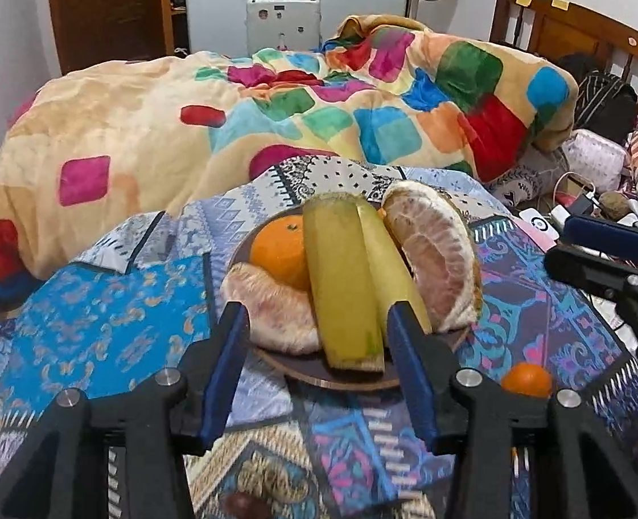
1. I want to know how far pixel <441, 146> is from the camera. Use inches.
Depth: 21.7 inches.
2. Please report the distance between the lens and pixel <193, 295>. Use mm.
Roughly 274 millimeters from the viewpoint.
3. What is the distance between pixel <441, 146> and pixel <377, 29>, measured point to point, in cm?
approx 55.8 centimeters
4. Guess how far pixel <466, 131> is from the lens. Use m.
The depth is 0.575 meters.
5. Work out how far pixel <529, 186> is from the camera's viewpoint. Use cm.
Its depth is about 64.3 centimeters.
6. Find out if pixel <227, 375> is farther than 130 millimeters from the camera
No.
